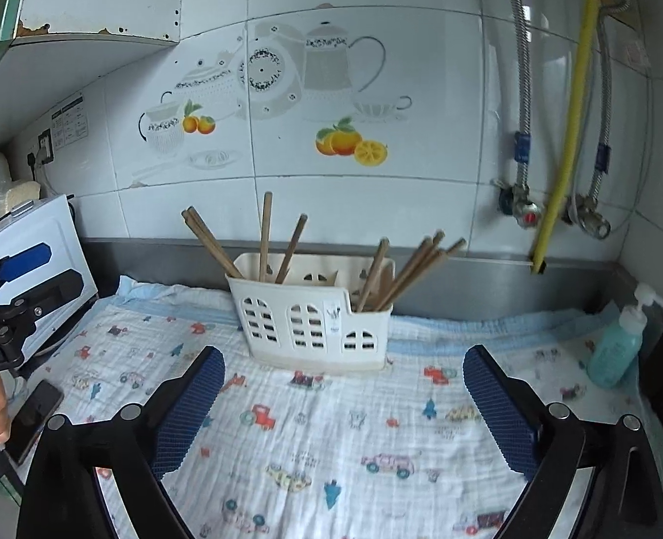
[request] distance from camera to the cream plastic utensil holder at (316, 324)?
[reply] 34.7 cm
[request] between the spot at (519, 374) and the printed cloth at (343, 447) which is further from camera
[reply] The spot at (519, 374)
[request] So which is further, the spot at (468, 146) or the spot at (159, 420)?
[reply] The spot at (468, 146)
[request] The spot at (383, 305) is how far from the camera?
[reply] 32.7 cm
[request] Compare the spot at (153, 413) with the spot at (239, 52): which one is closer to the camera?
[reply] The spot at (153, 413)
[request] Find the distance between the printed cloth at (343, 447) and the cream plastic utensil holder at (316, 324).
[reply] 14.6 cm
